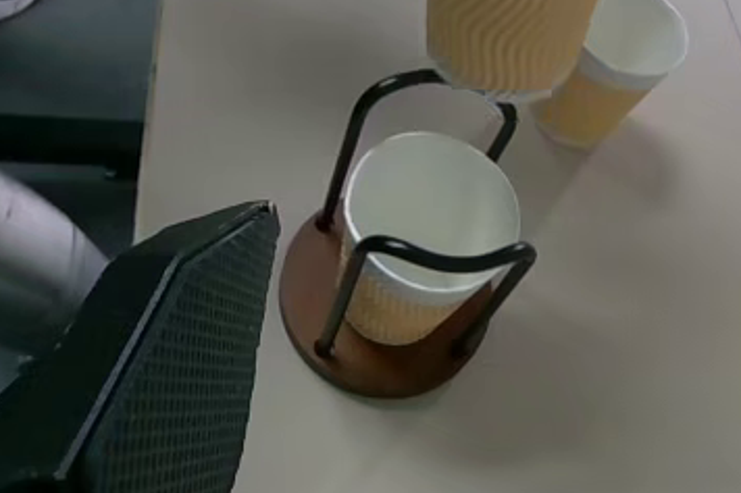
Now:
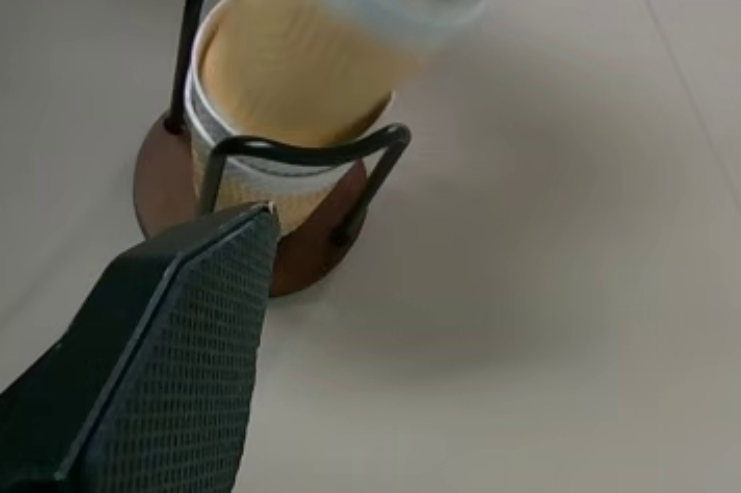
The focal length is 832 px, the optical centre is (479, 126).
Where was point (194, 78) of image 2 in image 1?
[348, 177]
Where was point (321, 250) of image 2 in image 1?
[439, 360]
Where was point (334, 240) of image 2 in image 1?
[452, 352]
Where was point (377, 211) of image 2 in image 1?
[498, 329]
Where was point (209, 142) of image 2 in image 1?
[356, 242]
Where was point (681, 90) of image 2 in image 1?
out of view
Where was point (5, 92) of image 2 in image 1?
[186, 175]
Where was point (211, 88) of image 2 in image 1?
[361, 188]
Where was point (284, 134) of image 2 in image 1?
[419, 237]
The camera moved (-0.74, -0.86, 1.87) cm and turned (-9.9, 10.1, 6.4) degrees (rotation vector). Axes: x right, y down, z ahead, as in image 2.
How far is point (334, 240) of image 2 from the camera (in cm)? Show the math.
In image 1: (452, 352)
Lens distortion: small
Corrected for the turn = (452, 352) rotated by (9.9, -10.1, -6.4) degrees = (323, 216)
Parallax in y = 216 - 240 = -24 px
Pixels from centre = 216 - 126 = 90 px
Depth = (focal length · move down - pixels from centre · move ahead) / parallax = (832 · (-0.86) - 90 · 1.87) / (-24) = (-715.52 - 168.3) / (-24) = -883.82 / (-24) = 36.8 cm
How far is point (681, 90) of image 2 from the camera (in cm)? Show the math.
In image 1: out of view, so can't triangulate
Depth ≈ 51.0 cm
